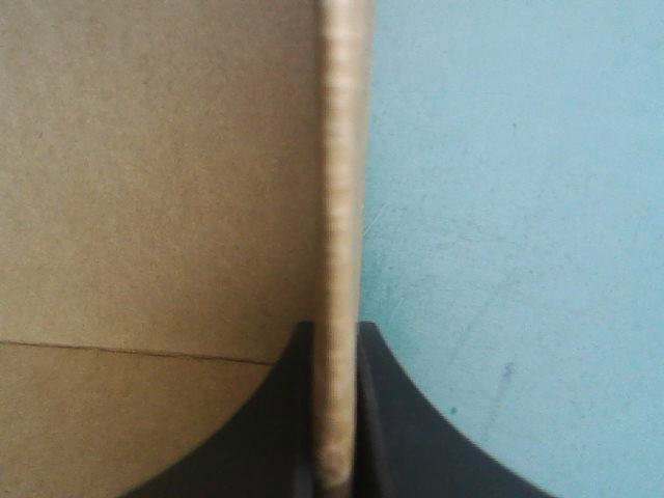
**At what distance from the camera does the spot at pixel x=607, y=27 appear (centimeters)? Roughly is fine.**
approximately 32 cm

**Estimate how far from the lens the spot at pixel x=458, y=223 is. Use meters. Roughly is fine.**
approximately 0.30 m

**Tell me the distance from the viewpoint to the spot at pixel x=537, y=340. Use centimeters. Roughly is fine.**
approximately 30 cm

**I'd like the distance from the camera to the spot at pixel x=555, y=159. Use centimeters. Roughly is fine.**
approximately 31 cm

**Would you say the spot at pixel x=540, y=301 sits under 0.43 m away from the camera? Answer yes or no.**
yes

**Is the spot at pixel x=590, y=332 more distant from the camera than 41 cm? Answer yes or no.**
no

